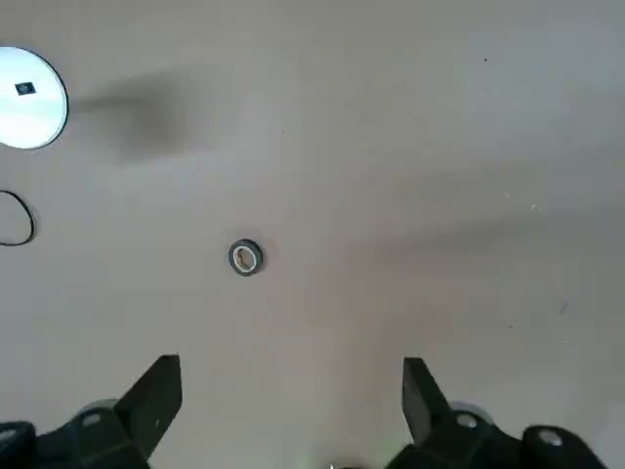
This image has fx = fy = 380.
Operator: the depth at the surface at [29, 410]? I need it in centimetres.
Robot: around 66.8cm
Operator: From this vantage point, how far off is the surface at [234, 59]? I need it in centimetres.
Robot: around 53.2cm
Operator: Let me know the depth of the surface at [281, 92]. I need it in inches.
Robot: around 21.2in
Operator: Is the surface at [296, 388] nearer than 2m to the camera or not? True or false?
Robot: true
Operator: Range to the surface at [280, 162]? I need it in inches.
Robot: around 22.0in
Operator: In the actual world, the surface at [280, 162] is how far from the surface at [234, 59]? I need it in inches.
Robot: around 6.2in
